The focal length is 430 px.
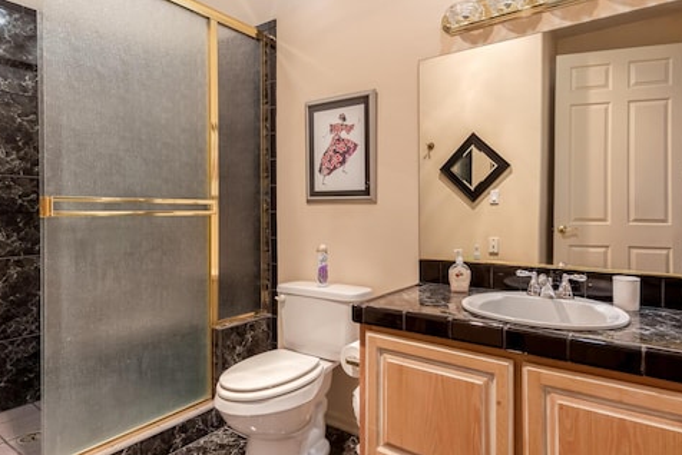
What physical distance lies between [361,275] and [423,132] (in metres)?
0.77

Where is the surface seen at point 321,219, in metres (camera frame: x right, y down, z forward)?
(-0.10, -0.05, 2.32)

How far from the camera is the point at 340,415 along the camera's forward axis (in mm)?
2292

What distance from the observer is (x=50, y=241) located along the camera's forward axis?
5.41ft

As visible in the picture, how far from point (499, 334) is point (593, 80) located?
103 centimetres

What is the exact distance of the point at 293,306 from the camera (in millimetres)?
2193

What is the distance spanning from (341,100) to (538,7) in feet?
3.17

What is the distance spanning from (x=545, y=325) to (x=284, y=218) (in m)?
1.62

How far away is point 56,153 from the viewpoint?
5.41ft

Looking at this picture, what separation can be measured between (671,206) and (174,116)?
2081 millimetres

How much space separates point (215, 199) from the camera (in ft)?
7.41

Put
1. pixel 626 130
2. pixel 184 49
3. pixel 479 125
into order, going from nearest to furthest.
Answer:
1. pixel 626 130
2. pixel 479 125
3. pixel 184 49

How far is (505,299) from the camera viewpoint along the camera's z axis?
1.57m

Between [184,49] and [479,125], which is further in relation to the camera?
[184,49]

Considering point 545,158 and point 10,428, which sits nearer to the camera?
point 545,158

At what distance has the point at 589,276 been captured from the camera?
156cm

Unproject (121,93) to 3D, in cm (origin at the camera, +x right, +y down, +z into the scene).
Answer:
(-96, -58, 185)

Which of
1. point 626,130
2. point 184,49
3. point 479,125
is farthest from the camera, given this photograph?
point 184,49

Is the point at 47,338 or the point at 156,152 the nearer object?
the point at 47,338

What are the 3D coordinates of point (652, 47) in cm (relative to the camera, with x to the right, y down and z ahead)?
(107, -62, 144)

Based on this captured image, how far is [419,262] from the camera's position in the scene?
6.46 ft

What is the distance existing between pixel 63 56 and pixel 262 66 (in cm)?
109

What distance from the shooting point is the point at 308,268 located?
238 cm
